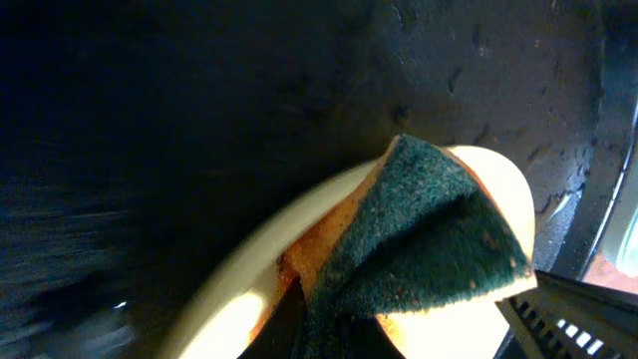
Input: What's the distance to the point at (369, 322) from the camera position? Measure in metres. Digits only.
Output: 0.067
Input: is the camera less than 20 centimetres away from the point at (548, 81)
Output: yes
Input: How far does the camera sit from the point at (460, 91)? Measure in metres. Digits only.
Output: 0.118
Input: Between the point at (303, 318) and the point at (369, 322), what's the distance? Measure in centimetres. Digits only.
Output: 1.5
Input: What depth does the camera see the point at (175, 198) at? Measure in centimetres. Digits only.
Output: 7.6
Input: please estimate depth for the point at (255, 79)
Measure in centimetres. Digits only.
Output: 7.7
